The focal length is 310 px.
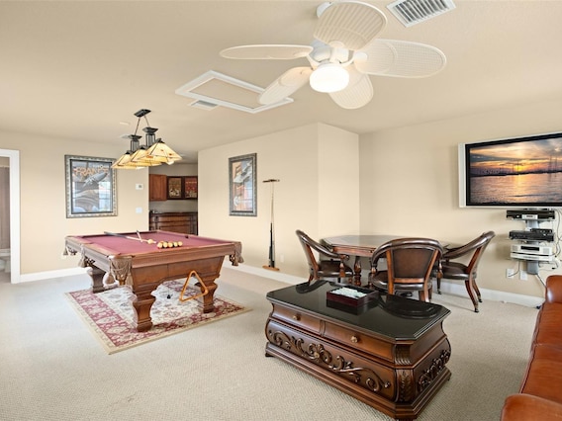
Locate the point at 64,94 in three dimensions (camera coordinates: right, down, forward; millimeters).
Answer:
(-2327, -1255, 3489)

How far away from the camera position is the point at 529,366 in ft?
4.81

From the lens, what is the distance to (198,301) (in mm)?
3971

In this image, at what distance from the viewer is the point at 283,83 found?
2165mm

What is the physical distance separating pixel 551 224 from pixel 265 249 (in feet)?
13.2

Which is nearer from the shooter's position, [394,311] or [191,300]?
[394,311]

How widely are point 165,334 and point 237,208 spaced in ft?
10.9

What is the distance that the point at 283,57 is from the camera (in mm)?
1792

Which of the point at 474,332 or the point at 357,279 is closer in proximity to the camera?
the point at 474,332

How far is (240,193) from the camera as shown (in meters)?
6.05

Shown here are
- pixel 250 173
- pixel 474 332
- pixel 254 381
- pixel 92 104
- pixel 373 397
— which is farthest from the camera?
pixel 250 173

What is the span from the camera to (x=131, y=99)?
3.61m

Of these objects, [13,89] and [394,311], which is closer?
[394,311]

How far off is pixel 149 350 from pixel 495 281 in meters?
4.10

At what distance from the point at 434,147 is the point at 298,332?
11.6 ft

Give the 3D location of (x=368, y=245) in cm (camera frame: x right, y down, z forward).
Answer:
(110, 44, 388)

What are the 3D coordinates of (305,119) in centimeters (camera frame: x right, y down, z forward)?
(35, -130, 446)

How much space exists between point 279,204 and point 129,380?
3466 mm

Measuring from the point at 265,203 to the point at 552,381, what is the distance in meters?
4.57

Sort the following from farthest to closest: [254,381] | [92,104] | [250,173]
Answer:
1. [250,173]
2. [92,104]
3. [254,381]

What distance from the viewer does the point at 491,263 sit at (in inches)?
157

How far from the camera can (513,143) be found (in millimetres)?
3752

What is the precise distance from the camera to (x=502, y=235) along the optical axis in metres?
3.90
